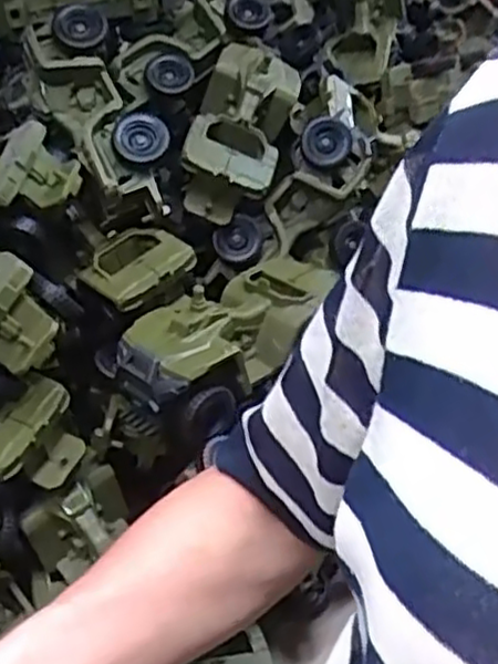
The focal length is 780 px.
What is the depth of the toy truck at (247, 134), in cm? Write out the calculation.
Opposite edges: (271, 53), (205, 219)
Actual size ~ 15.8 cm
Apparent size = sqrt((271 - 205)**2 + (219 - 53)**2) = 179 px
Distance from the camera = focal length * actual size / apparent size = 780 * 15.8 / 179 = 68.8 cm
